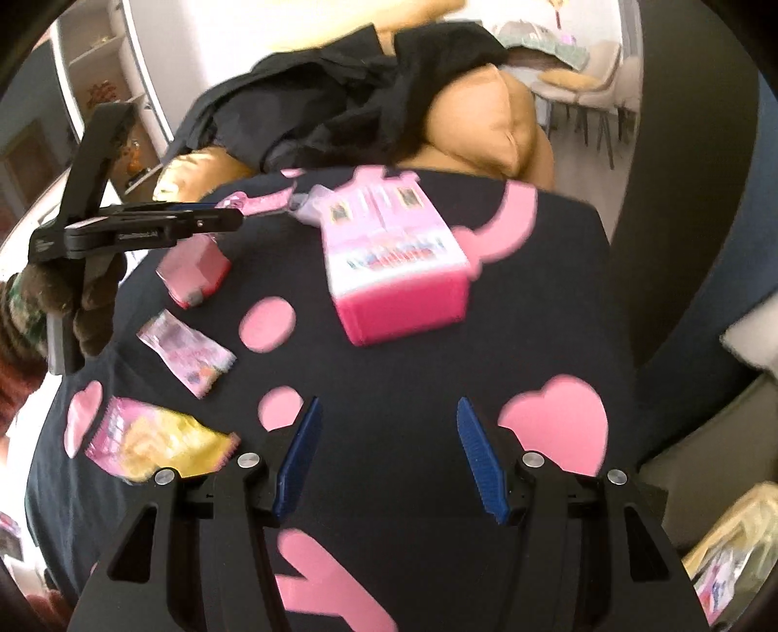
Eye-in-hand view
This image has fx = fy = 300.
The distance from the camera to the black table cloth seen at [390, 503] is 4.9 inches.
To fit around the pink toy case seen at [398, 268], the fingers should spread 2.8 inches.
